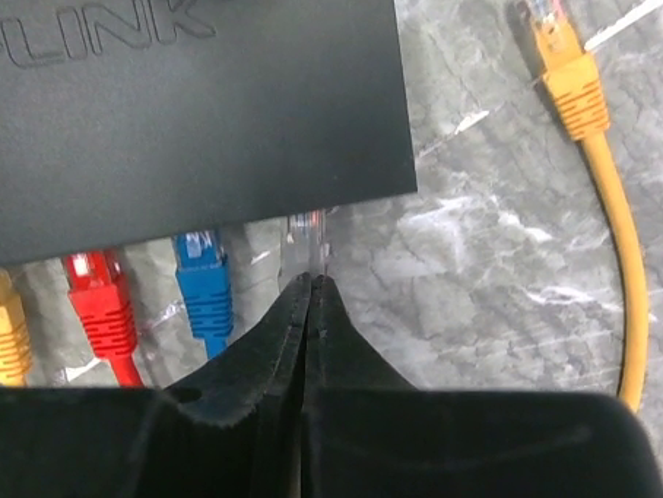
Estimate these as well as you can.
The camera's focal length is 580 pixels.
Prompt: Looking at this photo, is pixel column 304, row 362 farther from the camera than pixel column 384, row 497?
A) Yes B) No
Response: A

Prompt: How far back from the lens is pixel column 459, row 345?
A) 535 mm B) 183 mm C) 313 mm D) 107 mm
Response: B

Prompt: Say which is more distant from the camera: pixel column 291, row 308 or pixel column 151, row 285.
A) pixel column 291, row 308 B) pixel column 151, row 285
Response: B

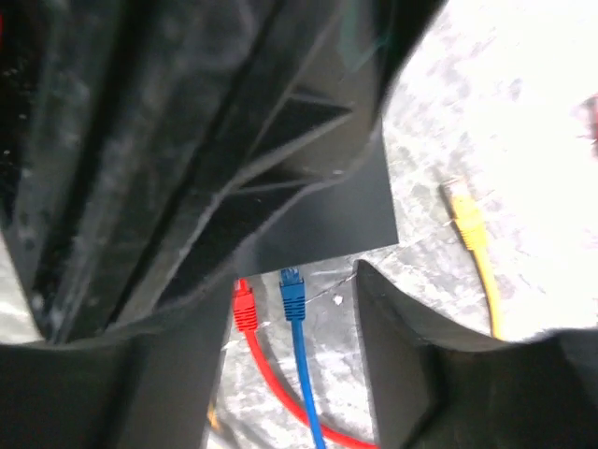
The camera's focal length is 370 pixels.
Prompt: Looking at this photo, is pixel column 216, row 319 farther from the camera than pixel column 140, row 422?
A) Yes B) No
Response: A

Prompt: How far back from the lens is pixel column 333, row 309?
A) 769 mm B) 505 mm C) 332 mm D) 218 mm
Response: D

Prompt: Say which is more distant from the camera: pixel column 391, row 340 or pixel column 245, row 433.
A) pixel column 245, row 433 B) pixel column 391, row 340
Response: A

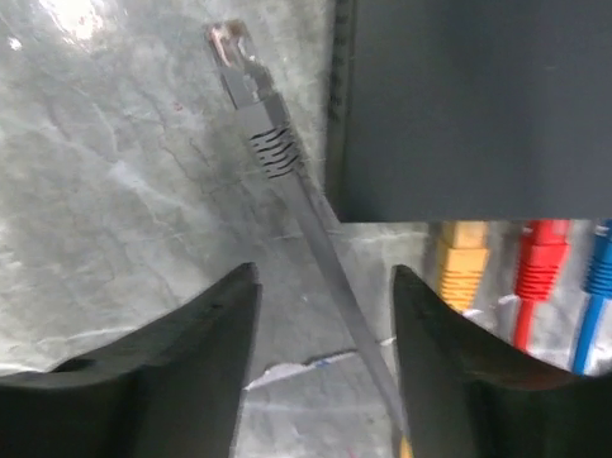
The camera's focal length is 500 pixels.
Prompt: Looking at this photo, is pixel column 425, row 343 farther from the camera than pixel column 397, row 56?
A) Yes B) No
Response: B

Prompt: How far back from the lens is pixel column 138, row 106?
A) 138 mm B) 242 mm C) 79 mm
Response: A

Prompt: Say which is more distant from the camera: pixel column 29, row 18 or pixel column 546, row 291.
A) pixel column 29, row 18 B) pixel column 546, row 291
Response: B

